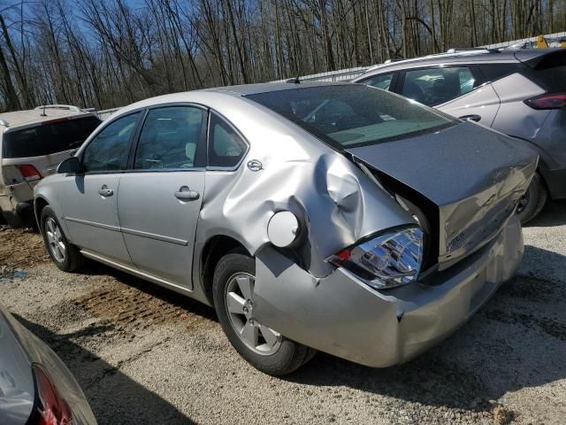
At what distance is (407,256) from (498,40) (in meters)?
17.6

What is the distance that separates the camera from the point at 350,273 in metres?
2.14

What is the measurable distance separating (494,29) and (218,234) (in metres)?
18.0

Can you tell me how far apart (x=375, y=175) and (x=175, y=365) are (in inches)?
66.4

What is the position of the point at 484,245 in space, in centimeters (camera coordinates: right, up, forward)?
(107, -18, 259)

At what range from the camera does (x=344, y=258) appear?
215cm

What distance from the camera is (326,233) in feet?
7.17

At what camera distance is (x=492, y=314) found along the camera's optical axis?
3.07 metres

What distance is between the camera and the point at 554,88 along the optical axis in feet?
14.1

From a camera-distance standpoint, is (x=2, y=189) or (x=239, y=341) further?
(x=2, y=189)

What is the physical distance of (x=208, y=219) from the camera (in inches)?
108

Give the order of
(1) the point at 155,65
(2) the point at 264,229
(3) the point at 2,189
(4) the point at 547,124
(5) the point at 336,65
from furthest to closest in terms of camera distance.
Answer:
(1) the point at 155,65, (5) the point at 336,65, (3) the point at 2,189, (4) the point at 547,124, (2) the point at 264,229

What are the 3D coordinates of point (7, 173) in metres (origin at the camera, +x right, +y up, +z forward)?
(-3.45, 0.49, 6.11)

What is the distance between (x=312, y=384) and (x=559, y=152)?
10.1 feet

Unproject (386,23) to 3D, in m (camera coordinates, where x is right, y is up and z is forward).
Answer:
(3.57, 6.48, 16.75)

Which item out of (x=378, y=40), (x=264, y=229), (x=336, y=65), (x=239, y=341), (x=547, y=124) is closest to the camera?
(x=264, y=229)

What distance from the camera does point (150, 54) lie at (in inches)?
944

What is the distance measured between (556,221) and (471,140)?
239 centimetres

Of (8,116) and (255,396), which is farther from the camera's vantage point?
(8,116)

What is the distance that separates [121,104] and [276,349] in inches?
1069

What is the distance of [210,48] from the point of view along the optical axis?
68.1 feet

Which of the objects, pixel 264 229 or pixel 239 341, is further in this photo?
pixel 239 341

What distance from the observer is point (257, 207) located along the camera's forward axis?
245 cm
